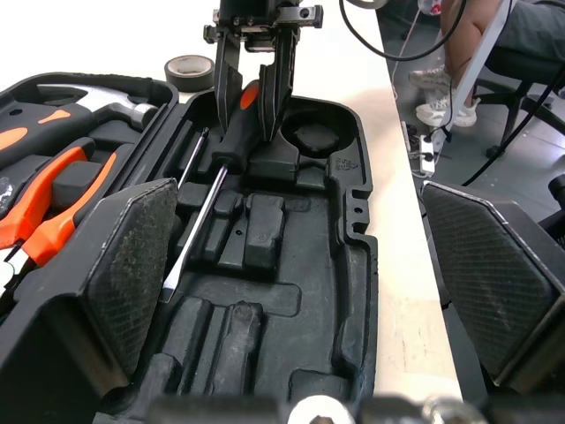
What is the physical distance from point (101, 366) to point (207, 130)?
8.41 inches

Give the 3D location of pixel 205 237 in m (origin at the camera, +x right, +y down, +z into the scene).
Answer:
(-0.044, 0.014, 0.201)

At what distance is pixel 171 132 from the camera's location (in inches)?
9.63

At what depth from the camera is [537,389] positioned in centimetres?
6.2

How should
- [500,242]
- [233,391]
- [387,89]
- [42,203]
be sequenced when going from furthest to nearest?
[387,89] → [42,203] → [233,391] → [500,242]

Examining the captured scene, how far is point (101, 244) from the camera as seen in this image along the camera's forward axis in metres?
0.062

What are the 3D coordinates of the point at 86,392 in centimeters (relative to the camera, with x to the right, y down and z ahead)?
(-3.5, 3.2, 6.2)

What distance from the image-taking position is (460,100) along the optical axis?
1.378 meters

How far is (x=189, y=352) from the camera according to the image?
16.3 centimetres

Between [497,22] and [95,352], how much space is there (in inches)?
58.96

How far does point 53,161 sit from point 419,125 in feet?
5.098

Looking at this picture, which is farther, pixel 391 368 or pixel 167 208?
pixel 391 368

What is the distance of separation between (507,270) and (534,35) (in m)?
1.551

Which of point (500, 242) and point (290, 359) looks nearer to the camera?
point (500, 242)

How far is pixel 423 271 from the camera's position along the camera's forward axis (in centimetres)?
24.6

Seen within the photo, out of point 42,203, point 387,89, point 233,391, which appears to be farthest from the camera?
point 387,89

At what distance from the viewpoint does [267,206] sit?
0.214m

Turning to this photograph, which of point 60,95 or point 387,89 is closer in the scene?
point 60,95

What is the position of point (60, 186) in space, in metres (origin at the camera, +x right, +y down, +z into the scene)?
(-0.136, -0.016, 0.213)

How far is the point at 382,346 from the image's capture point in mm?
206

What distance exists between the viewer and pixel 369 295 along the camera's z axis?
0.174 m

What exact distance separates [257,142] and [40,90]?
0.185 metres

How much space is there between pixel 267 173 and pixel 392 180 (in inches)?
5.09
